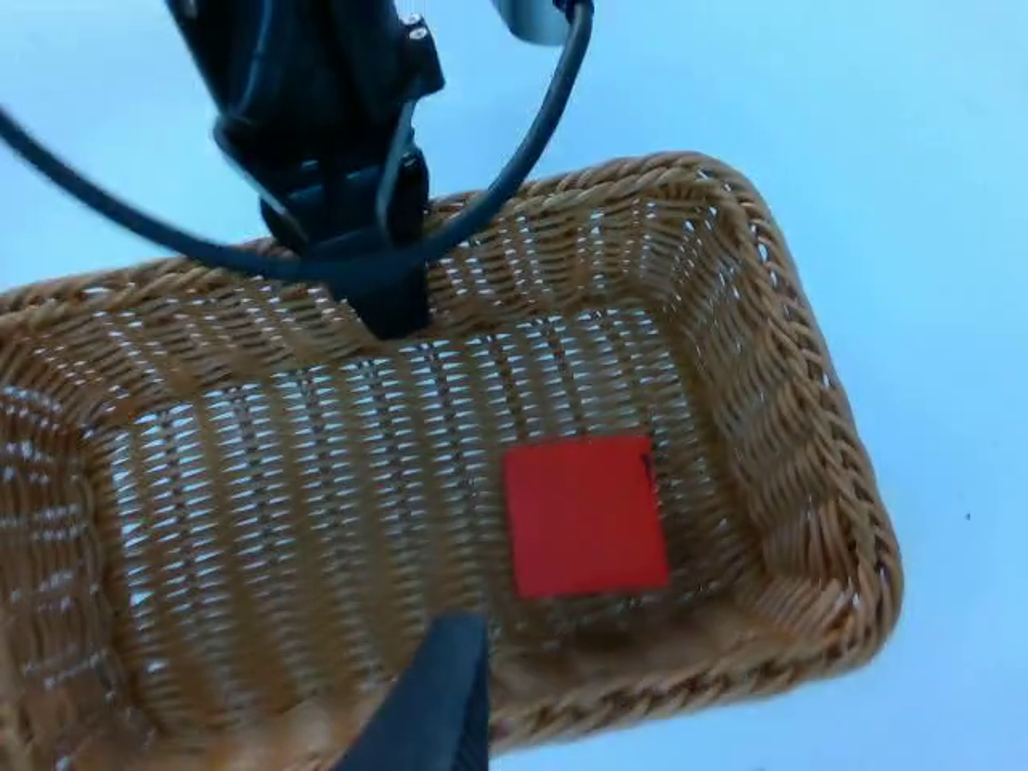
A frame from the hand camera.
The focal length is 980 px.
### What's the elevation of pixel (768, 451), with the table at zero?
Its height is 0.079 metres.

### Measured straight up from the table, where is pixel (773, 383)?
Its height is 0.100 metres.

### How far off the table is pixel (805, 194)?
It's 0.000 metres up.

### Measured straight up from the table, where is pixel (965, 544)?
Its height is 0.000 metres.

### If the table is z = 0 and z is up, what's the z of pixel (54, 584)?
Its height is 0.043 metres.

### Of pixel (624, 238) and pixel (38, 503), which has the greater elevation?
Pixel (624, 238) is higher.

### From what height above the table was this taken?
The camera is at 0.472 metres.

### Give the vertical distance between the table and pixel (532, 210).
Its height is 0.105 metres.

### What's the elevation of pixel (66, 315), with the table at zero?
It's 0.095 metres up.

